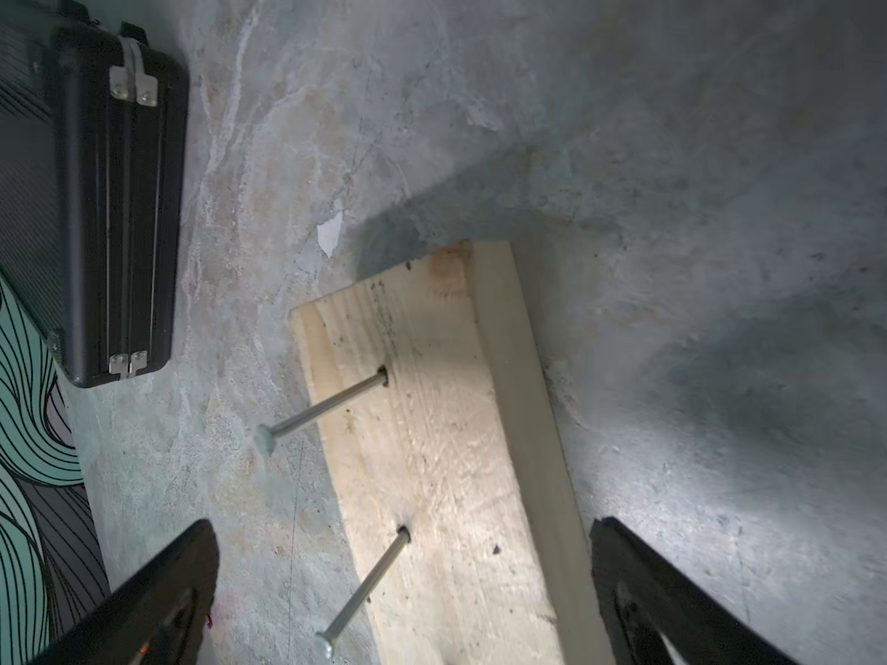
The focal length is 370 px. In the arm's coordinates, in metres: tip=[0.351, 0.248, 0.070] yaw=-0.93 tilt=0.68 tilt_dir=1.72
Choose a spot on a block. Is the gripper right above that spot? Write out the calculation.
Block: at (449, 460)
Spot straight below the gripper: (446, 493)
Gap right in the image: about 0.001 m
Gap up in the image: about 0.009 m
Image right, in the arm's axes = (cos(yaw), sin(yaw)) = (cos(-0.93), sin(-0.93)) = (0.598, -0.802)
Image up, in the arm's axes = (-sin(yaw), cos(yaw)) = (0.802, 0.598)
Move = gap right * image right + gap up * image up = 0.001 * (0.598, -0.802) + 0.009 * (0.802, 0.598) = (0.008, 0.005) m
Goal = tip + move = (0.351, 0.248) + (0.008, 0.005) = (0.359, 0.253) m
Length of the move = sqrt(0.008^2 + 0.005^2) = 0.009 m
Lined up (within 0.02 m)? 0.009 < 0.02, so yes
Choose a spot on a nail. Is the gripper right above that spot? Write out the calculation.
Nail: at (365, 588)
Spot straight below the gripper: (446, 493)
Gap right in the image: about -0.019 m
Gap up in the image: about -0.031 m
Image right, in the arm's axes = (cos(yaw), sin(yaw)) = (cos(-0.93), sin(-0.93)) = (0.598, -0.802)
Image up, in the arm's axes = (-sin(yaw), cos(yaw)) = (0.802, 0.598)
Move = gap right * image right + gap up * image up = -0.019 * (0.598, -0.802) + (-0.031) * (0.802, 0.598) = (-0.036, -0.003) m
Goal = tip + move = (0.351, 0.248) + (-0.036, -0.003) = (0.315, 0.245) m
Length of the move = sqrt((-0.036)^2 + (-0.003)^2) = 0.036 m
Lined up (within 0.02 m)? 0.036 >= 0.02, so no
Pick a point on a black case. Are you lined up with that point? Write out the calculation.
Black case: at (74, 190)
Spot straight below the gripper: (446, 493)
Gap right in the image: about -0.226 m
Gap up in the image: about 0.101 m
Image right, in the arm's axes = (cos(yaw), sin(yaw)) = (cos(-0.93), sin(-0.93)) = (0.598, -0.802)
Image up, in the arm's axes = (-sin(yaw), cos(yaw)) = (0.802, 0.598)
Move = gap right * image right + gap up * image up = -0.226 * (0.598, -0.802) + 0.101 * (0.802, 0.598) = (-0.054, 0.242) m
Goal = tip + move = (0.351, 0.248) + (-0.054, 0.242) = (0.297, 0.490) m
Length of the move = sqrt((-0.054)^2 + 0.242^2) = 0.248 m
Lined up (within 0.02 m)? 0.248 >= 0.02, so no
